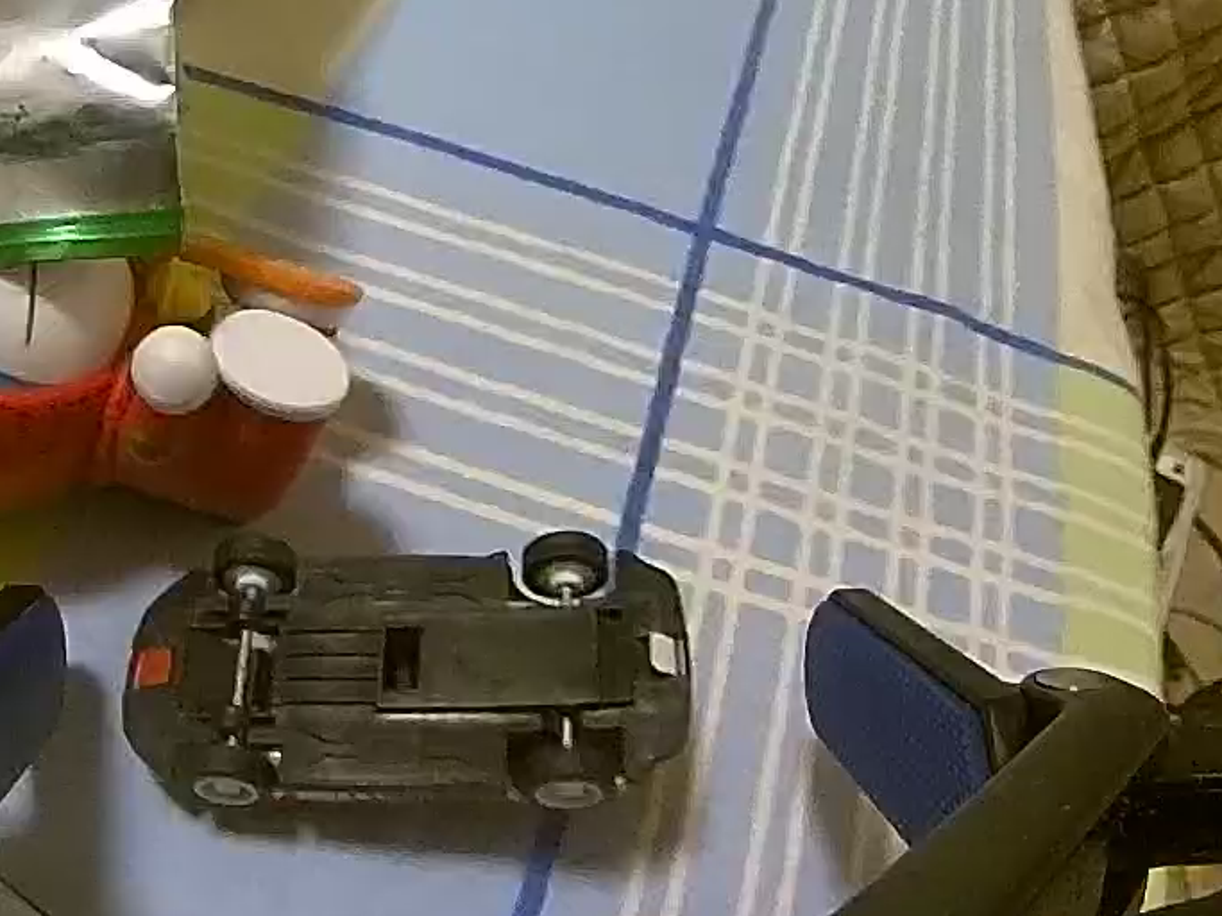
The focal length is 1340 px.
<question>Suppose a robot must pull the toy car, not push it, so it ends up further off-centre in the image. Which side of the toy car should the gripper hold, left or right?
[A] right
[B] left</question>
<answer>[B]</answer>
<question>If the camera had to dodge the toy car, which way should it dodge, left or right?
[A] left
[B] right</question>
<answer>[B]</answer>
